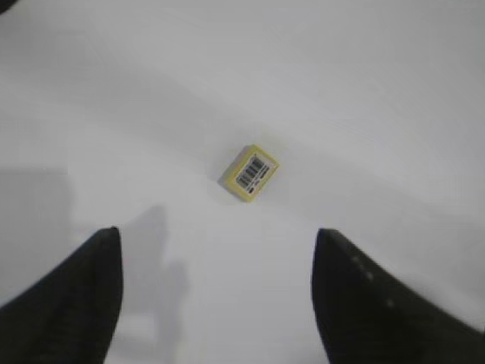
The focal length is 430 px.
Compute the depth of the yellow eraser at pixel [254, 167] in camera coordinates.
264 mm
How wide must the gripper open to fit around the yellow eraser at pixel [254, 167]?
24 mm
